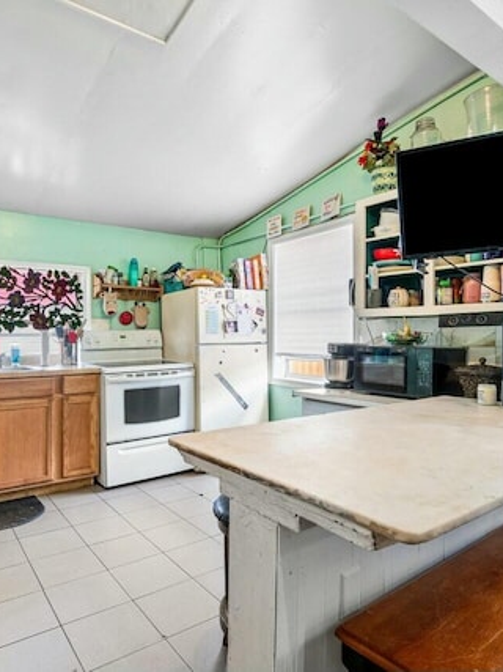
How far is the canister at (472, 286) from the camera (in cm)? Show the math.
Opposite edges: (471, 273), (471, 303)
True span ≈ 16.7 cm
Span in pixels = 303 − 273 = 30 px
Focal length ≈ 440 px
Depth = focal length × true span ÷ span in pixels = 440 × 16.7 ÷ 30 = 244.9 cm
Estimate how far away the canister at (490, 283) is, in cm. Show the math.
Opposite edges: (491, 264), (491, 302)
True span ≈ 20.2 cm
Span in pixels = 302 − 264 = 38 px
Depth = focal length × true span ÷ span in pixels = 440 × 20.2 ÷ 38 = 233.9 cm
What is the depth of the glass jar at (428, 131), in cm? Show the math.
Opposite edges: (410, 139), (442, 139)
True span ≈ 19.9 cm
Span in pixels = 442 − 410 = 32 px
Depth = focal length × true span ÷ span in pixels = 440 × 19.9 ÷ 32 = 273.6 cm
